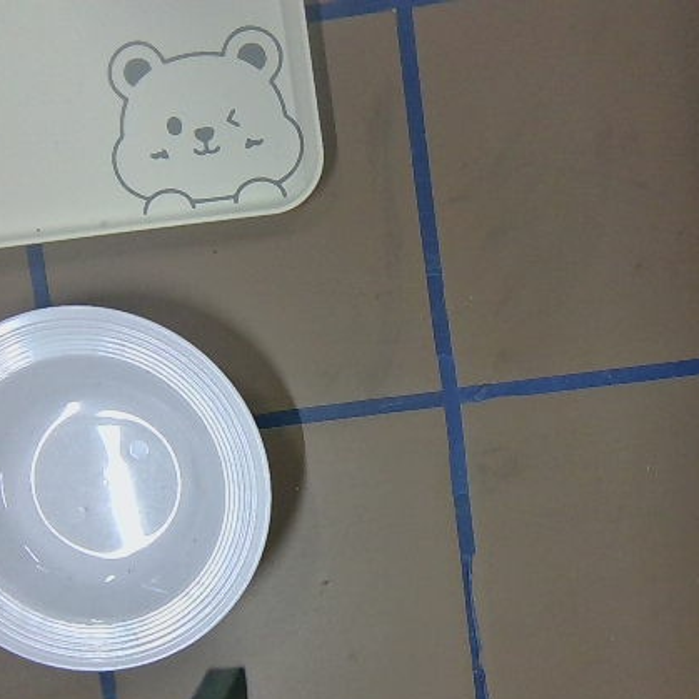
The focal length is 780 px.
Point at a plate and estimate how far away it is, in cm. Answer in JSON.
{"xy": [87, 476], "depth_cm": 48.6}
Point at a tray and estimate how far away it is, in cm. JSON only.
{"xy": [45, 120], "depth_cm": 46.5}
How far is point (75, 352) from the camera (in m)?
0.45
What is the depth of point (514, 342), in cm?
47.9
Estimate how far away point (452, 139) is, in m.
0.47
